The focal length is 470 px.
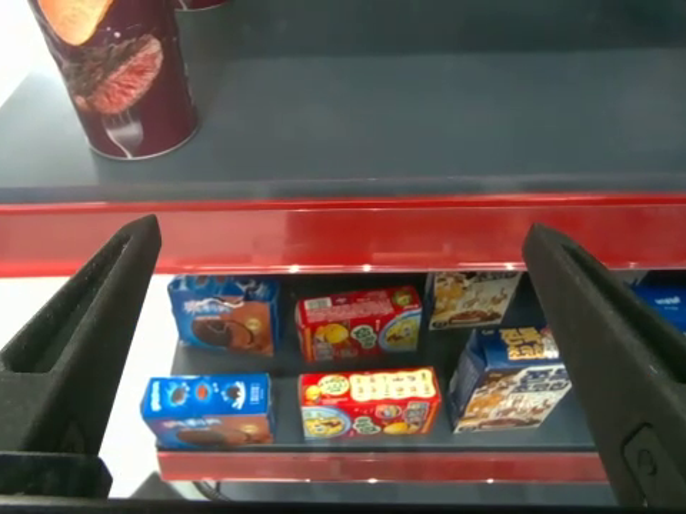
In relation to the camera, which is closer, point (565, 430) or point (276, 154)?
point (276, 154)

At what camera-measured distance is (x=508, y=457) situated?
531 millimetres

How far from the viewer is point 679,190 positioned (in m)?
0.250

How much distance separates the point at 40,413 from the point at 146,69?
0.194 metres

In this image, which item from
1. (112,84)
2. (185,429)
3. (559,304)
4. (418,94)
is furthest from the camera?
(185,429)

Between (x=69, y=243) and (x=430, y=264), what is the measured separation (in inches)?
7.46

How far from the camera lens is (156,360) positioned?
0.567 metres

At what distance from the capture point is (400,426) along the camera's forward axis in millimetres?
507

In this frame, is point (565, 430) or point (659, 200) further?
point (565, 430)

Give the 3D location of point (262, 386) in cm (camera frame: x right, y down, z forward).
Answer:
(-8.4, 13.3, 47.4)

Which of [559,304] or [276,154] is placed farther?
[276,154]

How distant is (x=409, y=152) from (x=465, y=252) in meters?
0.060

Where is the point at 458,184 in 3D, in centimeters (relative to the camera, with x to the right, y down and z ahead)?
(5.7, -3.6, 23.8)

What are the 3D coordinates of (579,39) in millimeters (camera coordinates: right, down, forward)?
(168, -155, 347)

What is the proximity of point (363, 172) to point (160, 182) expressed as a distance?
0.103 m

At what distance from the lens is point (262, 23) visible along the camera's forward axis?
1.138ft

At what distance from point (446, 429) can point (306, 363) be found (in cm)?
17.6

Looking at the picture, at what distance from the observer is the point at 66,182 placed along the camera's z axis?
227 mm

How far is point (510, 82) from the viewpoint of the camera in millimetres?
304

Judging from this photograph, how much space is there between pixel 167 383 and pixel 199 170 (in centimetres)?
30.5

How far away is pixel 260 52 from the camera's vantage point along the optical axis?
0.320 metres

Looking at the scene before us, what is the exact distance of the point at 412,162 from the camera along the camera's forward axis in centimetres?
24.6

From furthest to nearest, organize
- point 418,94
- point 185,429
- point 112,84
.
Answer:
point 185,429
point 418,94
point 112,84
